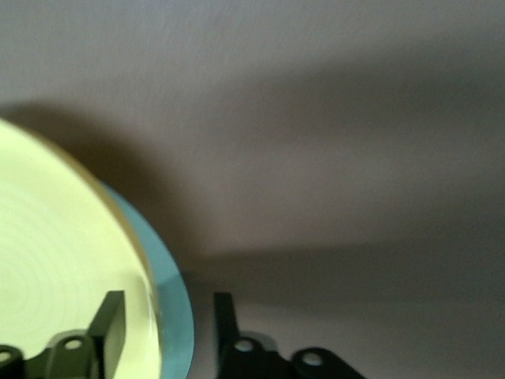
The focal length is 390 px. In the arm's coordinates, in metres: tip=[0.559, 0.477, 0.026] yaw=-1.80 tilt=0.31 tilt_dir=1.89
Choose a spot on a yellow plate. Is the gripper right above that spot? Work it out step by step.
Yellow plate: at (0, 248)
Spot straight below the gripper: (189, 280)
Gap right in the image ≈ -0.092 m
Gap up in the image ≈ 0.016 m
Image right, in the arm's axes = (cos(yaw), sin(yaw)) = (cos(-1.80), sin(-1.80)) = (-0.227, -0.974)
Image up, in the arm's axes = (-sin(yaw), cos(yaw)) = (0.974, -0.227)
Move = gap right × image right + gap up × image up = -0.092 × (-0.227, -0.974) + 0.016 × (0.974, -0.227) = (0.036, 0.086) m
Goal = tip + move = (0.559, 0.477) + (0.036, 0.086) = (0.595, 0.563) m
Distance to move = √(0.036² + 0.086²) = 0.093 m
Lined up (within 0.02 m)? 0.093 ≥ 0.02, so no
